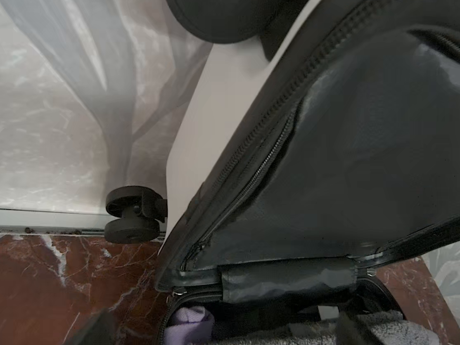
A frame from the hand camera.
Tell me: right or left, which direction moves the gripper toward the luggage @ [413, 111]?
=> right
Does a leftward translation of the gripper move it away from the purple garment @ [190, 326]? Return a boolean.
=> False
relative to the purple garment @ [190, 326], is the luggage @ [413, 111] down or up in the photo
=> up
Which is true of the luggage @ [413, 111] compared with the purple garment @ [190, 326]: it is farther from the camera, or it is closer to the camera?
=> closer
